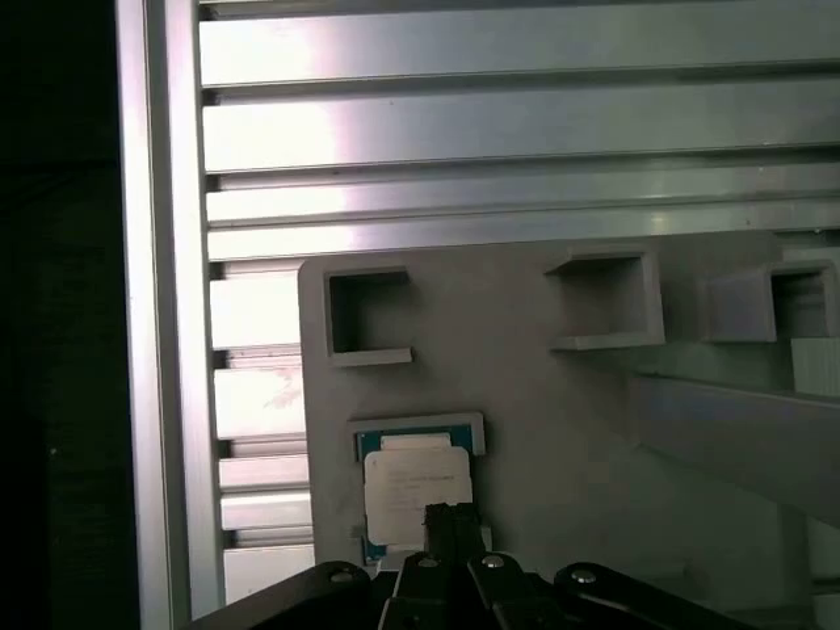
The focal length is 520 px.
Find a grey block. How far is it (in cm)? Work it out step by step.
Location: (768, 289)
Endpoints: (766, 264), (773, 341)
Size in pixels = √((773 − 766)² + (341 − 264)²) = 77 px
Actual size ≈ 2.9 cm
Depth = focal length × actual size / size in pixels = 520 × 2.9 / 77 = 19.6 cm
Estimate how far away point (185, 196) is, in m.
0.233
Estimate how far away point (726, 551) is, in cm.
22.8
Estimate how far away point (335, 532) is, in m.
0.223
